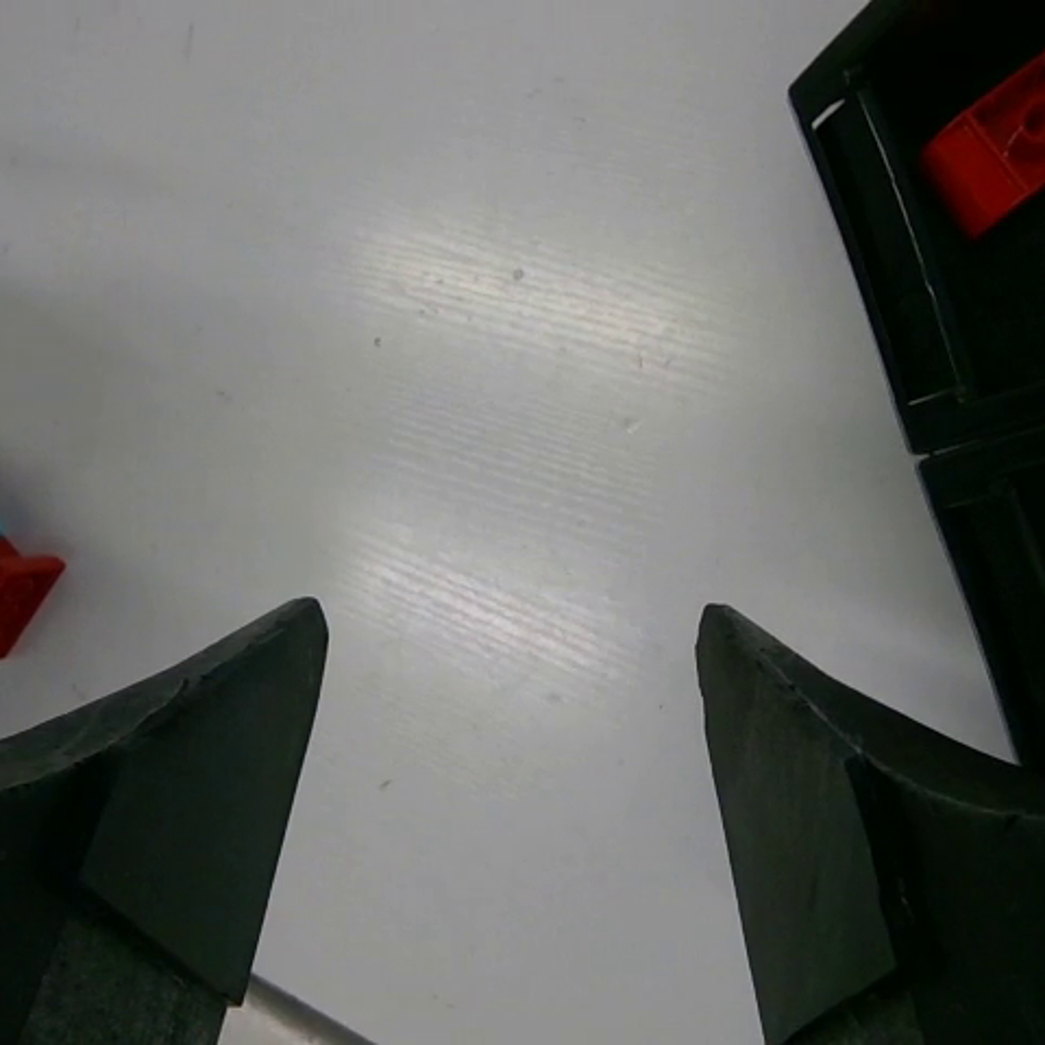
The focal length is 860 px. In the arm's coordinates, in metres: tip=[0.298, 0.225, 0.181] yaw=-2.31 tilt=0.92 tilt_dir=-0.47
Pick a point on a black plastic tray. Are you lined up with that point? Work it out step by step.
Black plastic tray: pixel (869, 240)
Spot straight below the gripper: (684, 567)
Error right in the picture ≈ 0.061 m
Error up in the picture ≈ 0.099 m
Picture right, in the arm's axes = (cos(yaw), sin(yaw)) = (cos(-2.31), sin(-2.31)) = (-0.674, -0.739)
Picture up, in the arm's axes = (-sin(yaw), cos(yaw)) = (0.739, -0.674)
Move = error right × picture right + error up × picture up = 0.061 × (-0.674, -0.739) + 0.099 × (0.739, -0.674) = (0.032, -0.112) m
New position = tip + move = (0.298, 0.225) + (0.032, -0.112) = (0.330, 0.113) m
Length of the move = √(0.032² + (-0.112)²) = 0.116 m
Lined up (within 0.02 m)? 0.116 ≥ 0.02, so no
